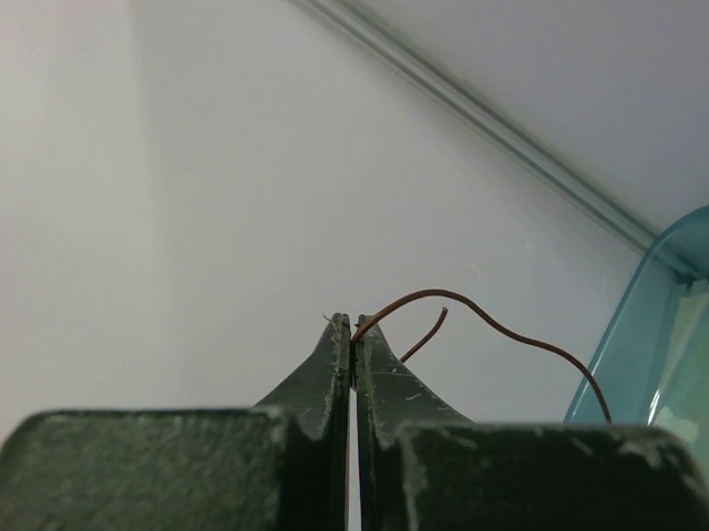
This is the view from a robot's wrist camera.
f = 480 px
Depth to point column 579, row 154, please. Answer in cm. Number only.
60.5
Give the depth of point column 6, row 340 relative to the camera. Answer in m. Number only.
0.418
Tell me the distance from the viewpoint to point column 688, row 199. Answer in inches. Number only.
22.7
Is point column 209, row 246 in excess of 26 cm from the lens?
yep
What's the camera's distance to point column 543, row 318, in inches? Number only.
23.2
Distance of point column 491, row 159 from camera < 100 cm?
yep
